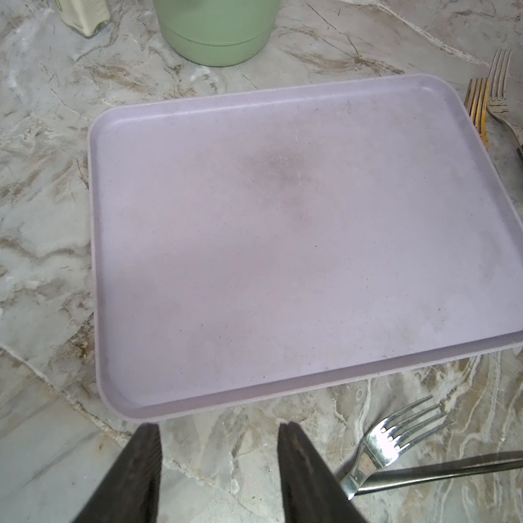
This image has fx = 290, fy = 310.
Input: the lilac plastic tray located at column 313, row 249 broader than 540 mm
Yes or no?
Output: no
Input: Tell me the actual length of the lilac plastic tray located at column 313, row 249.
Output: about 39.2 cm
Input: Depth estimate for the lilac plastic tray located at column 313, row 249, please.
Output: about 25.9 cm
